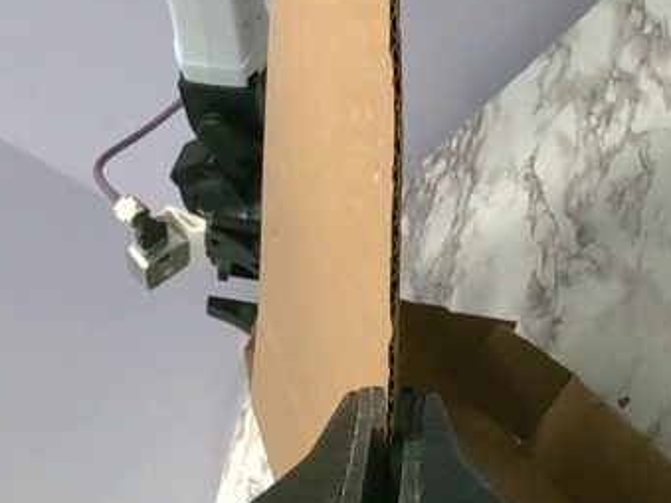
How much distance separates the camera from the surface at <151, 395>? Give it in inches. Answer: roughly 37.0in
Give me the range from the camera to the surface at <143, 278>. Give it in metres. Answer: roughly 0.606m
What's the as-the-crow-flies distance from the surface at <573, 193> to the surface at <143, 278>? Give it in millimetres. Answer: roughly 338mm
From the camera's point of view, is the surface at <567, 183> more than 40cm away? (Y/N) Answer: Y
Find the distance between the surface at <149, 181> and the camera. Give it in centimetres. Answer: roughly 103.0cm
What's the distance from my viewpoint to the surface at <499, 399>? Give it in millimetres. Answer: roughly 485mm
